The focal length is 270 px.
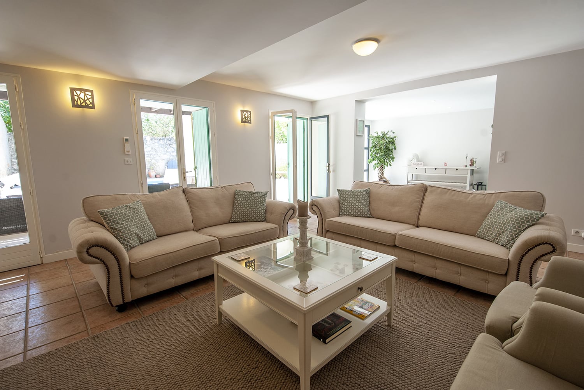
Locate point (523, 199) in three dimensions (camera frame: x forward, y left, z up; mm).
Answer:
(2555, -2223, -43)

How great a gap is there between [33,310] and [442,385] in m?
3.13

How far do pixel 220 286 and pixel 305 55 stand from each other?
282 cm

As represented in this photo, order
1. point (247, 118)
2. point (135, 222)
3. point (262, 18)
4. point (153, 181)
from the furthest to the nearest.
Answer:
point (247, 118), point (153, 181), point (135, 222), point (262, 18)

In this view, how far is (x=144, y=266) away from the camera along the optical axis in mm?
2221

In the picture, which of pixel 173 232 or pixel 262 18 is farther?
pixel 173 232

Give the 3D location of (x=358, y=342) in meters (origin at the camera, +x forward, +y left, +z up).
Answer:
(1.79, -0.45, -0.99)

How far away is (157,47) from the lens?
2.57m

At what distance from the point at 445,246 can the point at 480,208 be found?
68 centimetres

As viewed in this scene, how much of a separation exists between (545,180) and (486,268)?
7.49ft

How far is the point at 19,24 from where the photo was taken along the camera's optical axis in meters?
2.10

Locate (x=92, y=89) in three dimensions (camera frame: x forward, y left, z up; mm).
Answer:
(3465, 2605, 1372)

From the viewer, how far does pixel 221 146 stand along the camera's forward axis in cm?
470

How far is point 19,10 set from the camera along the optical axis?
1908 millimetres

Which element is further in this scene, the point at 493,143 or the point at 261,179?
the point at 261,179

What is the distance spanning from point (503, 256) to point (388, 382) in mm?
1454

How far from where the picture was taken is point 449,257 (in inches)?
94.9

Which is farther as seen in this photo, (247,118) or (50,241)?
(247,118)

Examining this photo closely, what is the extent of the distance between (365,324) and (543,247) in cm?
147

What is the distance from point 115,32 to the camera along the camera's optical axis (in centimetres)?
226

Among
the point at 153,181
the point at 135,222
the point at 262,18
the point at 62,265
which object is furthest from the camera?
the point at 153,181

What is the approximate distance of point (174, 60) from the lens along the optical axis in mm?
2912

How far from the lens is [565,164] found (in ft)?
11.0
